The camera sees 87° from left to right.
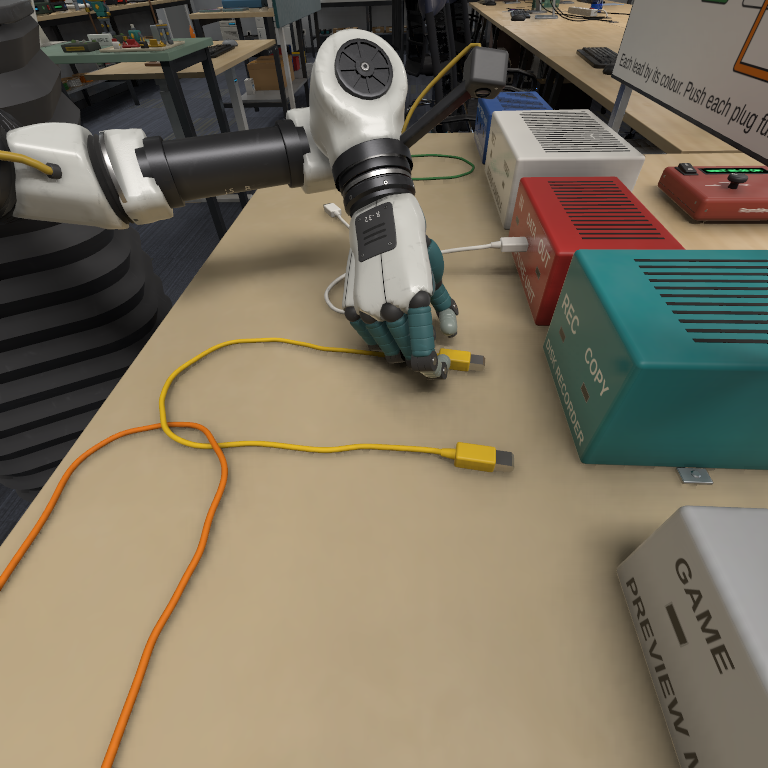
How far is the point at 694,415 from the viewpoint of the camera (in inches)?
9.59

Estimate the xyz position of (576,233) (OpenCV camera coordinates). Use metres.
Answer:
(0.174, -0.136, 0.365)

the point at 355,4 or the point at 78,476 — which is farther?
the point at 355,4

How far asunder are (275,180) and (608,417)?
33.7 cm

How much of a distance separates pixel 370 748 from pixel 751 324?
0.306 m

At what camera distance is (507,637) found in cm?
21.7

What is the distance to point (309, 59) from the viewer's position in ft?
23.004

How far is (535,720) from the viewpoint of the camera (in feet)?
0.632

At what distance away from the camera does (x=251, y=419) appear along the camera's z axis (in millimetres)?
327

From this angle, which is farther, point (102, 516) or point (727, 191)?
point (727, 191)

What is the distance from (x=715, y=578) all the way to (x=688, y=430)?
0.120 meters

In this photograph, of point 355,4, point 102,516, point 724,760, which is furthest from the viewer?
point 355,4

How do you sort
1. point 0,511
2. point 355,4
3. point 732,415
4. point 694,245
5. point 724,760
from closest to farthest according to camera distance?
1. point 724,760
2. point 732,415
3. point 694,245
4. point 0,511
5. point 355,4

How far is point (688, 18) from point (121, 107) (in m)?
6.287

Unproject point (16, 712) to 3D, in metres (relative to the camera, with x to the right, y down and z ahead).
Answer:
(-0.182, 0.163, 0.200)

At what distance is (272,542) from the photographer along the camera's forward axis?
0.256 metres

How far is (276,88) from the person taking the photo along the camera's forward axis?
3830 mm

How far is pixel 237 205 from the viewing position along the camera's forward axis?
105.52 inches

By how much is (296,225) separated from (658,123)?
1158 millimetres

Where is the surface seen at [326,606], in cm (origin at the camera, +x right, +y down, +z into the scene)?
(-3.3, 12.7, 23.0)

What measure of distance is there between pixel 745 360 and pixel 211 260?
1.730ft

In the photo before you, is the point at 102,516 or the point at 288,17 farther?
the point at 288,17

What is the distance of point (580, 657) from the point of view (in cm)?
21.0
